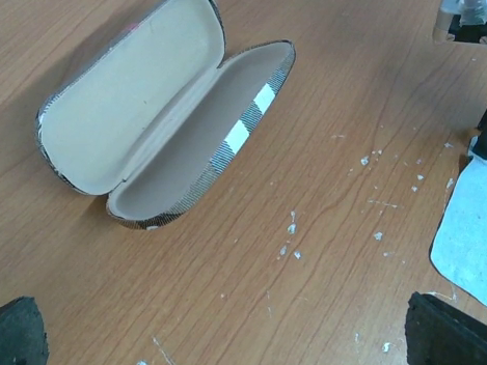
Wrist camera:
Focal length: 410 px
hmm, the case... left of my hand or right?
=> Left
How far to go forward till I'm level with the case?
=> 17.9cm
